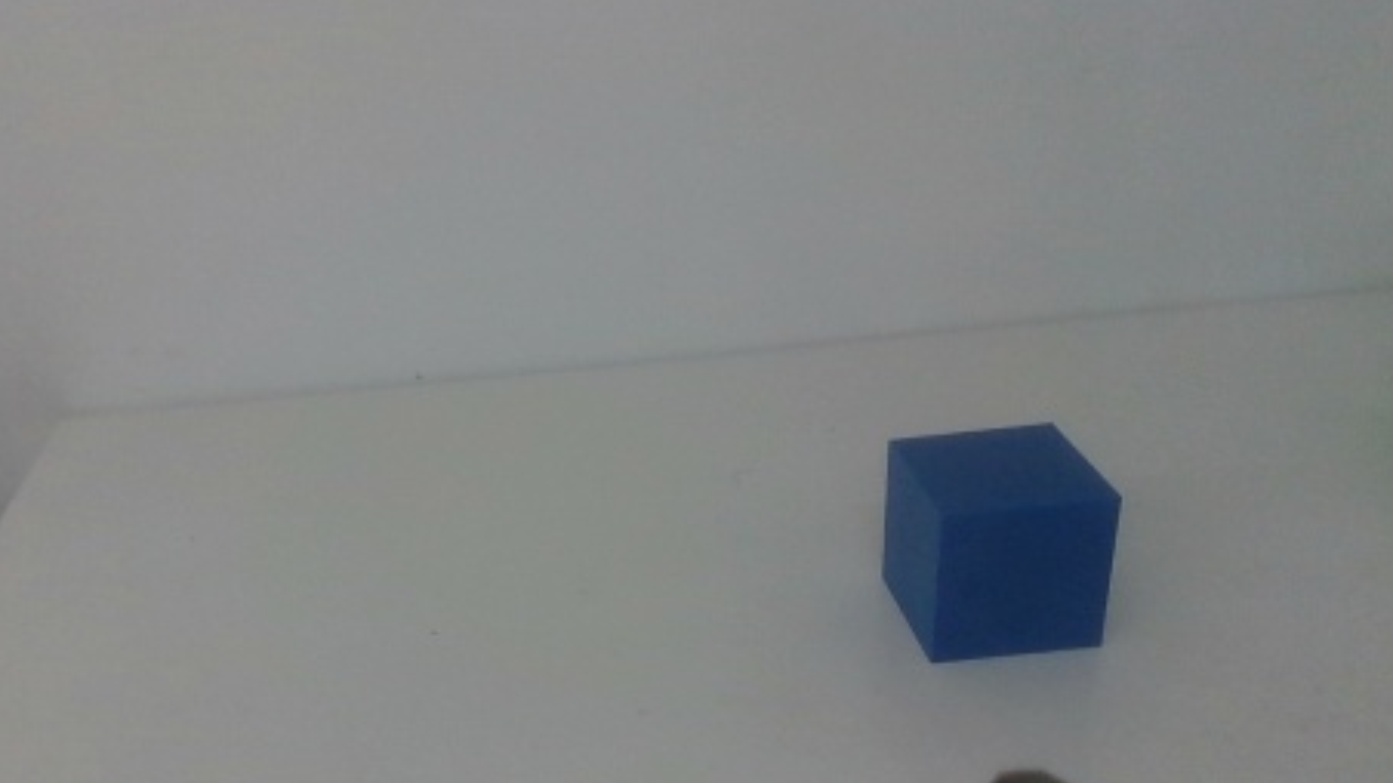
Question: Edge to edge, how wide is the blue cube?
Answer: 6.5 cm.

